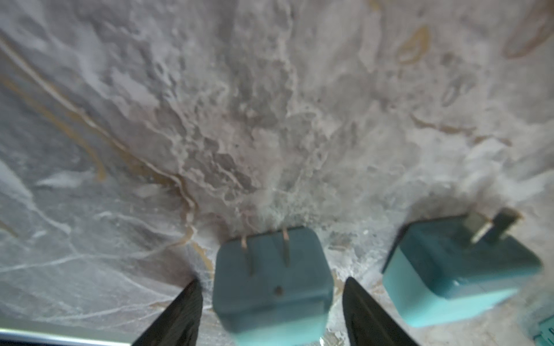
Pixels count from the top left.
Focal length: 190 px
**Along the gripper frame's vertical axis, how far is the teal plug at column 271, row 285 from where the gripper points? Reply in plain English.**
Target offset 0.024 m up.

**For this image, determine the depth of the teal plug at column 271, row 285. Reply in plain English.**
0.070 m from the camera.

